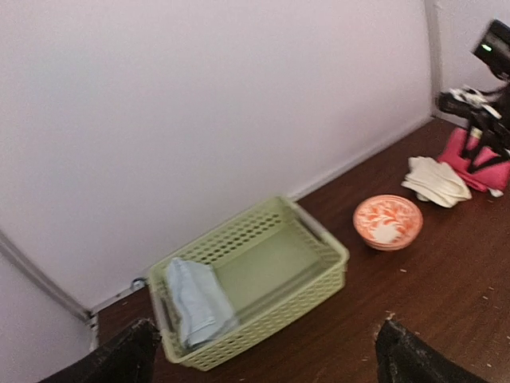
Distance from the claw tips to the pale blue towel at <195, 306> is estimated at thirty-three centimetres.
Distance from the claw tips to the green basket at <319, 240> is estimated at thirty-five centimetres.
